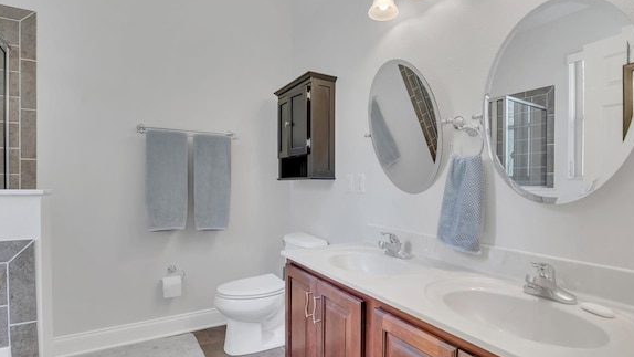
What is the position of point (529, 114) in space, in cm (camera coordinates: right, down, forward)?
(83, -25, 123)

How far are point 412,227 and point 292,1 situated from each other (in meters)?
2.45

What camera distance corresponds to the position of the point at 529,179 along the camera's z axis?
1213 millimetres

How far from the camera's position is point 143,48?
2.51m

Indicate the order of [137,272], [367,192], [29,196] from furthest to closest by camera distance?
[137,272]
[367,192]
[29,196]

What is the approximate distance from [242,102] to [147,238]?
133cm

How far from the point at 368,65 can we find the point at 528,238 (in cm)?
136

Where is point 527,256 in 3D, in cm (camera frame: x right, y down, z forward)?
(81, 30, 120)

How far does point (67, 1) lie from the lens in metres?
2.30

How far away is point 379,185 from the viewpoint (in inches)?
76.8

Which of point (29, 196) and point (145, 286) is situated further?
point (145, 286)

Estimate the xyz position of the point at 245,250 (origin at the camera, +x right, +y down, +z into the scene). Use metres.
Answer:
(-0.62, 0.63, 2.85)

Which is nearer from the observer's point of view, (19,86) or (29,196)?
(29,196)

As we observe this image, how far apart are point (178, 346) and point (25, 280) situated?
4.09 feet

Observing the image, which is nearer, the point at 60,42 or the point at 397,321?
the point at 397,321

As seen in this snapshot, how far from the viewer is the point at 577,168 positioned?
108 cm

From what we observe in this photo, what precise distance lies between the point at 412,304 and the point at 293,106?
6.01ft

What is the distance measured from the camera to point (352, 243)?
78.3 inches

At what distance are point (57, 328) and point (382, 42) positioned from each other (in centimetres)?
285

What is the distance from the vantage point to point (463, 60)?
4.81ft

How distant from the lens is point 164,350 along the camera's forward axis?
7.57ft

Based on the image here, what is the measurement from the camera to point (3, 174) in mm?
2009

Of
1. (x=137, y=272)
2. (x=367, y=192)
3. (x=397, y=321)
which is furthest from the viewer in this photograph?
(x=137, y=272)
